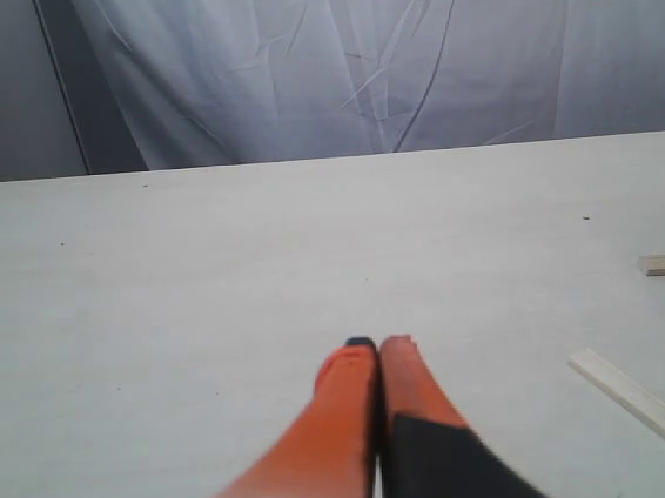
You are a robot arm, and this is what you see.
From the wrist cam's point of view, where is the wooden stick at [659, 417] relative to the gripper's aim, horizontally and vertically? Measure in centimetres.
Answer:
16.5 right, 15.4 down
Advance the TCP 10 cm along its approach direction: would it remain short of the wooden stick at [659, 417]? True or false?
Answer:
True
